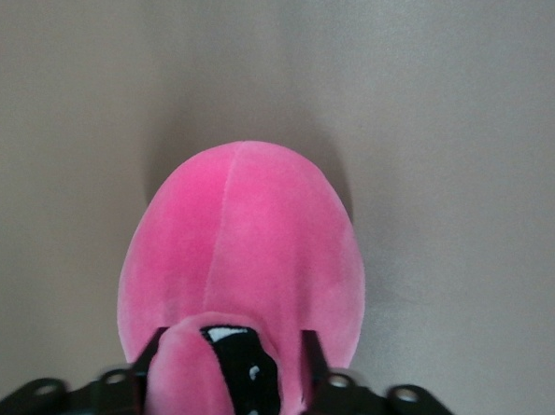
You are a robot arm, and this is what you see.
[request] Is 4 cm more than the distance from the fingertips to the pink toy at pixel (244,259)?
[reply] nope
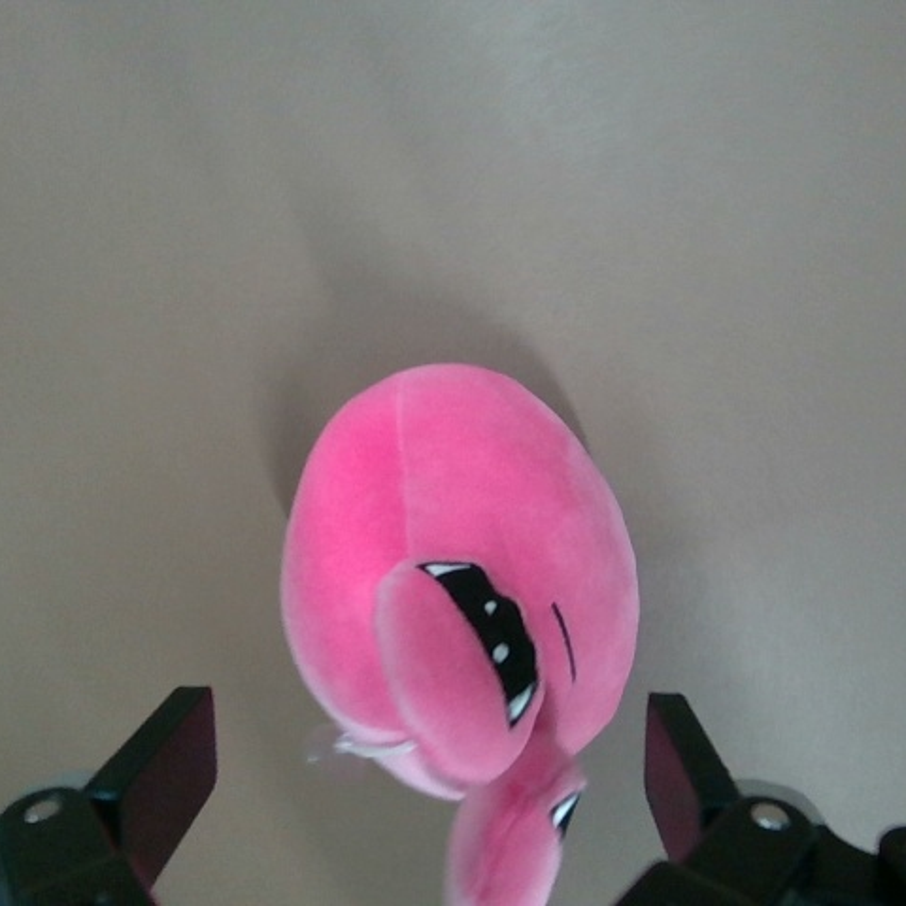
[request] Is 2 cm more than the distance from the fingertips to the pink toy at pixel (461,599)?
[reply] nope
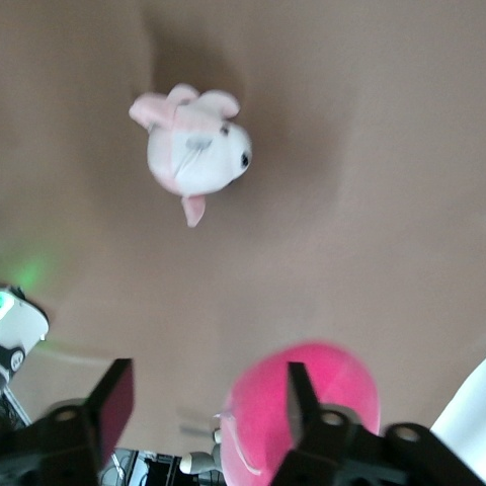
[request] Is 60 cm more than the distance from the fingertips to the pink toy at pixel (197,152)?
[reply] yep
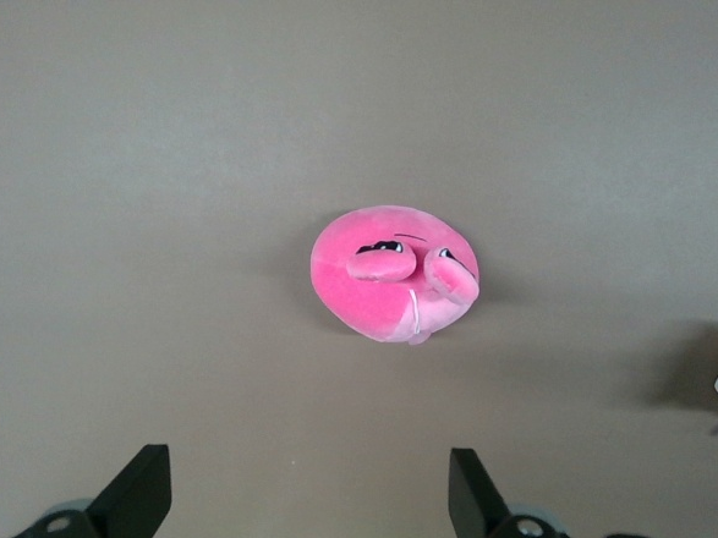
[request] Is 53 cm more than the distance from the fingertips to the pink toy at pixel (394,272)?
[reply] yep
